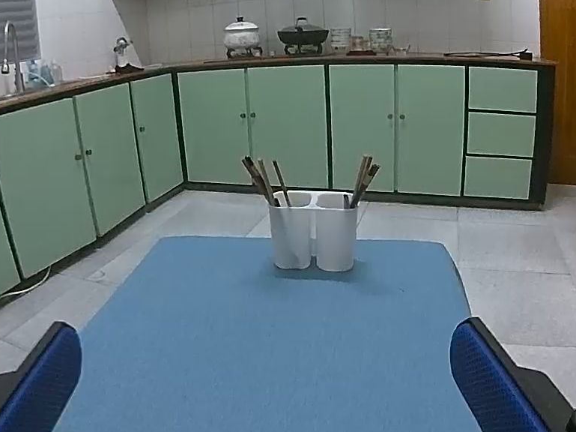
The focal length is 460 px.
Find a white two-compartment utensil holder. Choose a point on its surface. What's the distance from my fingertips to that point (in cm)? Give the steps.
Where the fingertips would meet: at (269, 317), depth ~ 12.9 cm
White two-compartment utensil holder: at (317, 226), depth ~ 78.0 cm
Forward = object depth - fingertip depth = 78.0 - 12.9 = 65.1 cm
Right of the fingertips ~ 8.6 cm
Down from the fingertips ~ 2.5 cm
Total distance = sqrt(forward**2 + right**2 + down**2) = sqrt(65.1**2 + 8.6**2 + 2.5**2) = 65.7 cm
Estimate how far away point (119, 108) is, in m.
2.272
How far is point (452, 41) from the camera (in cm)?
256.3
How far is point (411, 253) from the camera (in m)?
0.834
